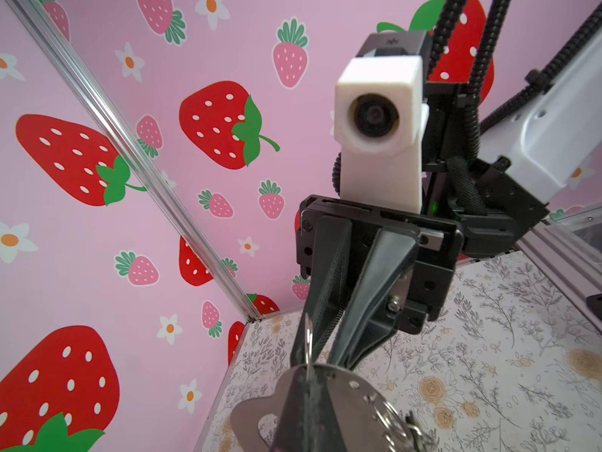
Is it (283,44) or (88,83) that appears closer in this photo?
(283,44)

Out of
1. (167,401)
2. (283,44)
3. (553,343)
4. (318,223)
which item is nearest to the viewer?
(318,223)

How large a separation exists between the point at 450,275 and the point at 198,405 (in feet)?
2.121

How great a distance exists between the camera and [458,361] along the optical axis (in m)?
0.404

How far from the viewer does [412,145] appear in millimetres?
123

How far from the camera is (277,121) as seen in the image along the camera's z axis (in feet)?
1.785

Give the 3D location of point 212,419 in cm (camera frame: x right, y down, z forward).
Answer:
(-19.5, 40.3, 55.1)

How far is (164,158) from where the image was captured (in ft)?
2.084

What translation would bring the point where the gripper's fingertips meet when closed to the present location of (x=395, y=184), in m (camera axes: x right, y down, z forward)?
(0.052, -0.077, 0.051)

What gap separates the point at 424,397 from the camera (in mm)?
384

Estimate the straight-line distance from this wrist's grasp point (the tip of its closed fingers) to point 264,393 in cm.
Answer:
53.7

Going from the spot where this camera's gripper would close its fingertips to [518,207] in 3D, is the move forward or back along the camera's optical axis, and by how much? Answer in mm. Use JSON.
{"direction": "forward", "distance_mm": 105}

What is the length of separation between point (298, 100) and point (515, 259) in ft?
1.767

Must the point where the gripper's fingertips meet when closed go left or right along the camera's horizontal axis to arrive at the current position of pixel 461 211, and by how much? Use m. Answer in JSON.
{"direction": "right", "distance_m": 0.127}

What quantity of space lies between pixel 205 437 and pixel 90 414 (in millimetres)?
223

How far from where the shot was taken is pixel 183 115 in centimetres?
57.6

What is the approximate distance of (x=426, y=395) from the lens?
387 mm

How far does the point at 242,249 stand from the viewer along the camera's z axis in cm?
72.0

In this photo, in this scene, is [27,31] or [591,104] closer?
[591,104]

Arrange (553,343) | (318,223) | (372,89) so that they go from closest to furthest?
(372,89), (318,223), (553,343)

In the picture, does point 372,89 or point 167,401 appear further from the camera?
point 167,401

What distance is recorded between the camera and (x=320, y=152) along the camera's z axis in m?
0.558

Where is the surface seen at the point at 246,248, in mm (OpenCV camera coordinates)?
(-152, 60, 716)

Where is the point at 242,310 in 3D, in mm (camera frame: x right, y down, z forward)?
(-187, 253, 804)

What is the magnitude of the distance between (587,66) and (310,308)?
0.772 feet

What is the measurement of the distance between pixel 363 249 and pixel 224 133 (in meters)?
0.518

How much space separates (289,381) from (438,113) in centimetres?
18.4
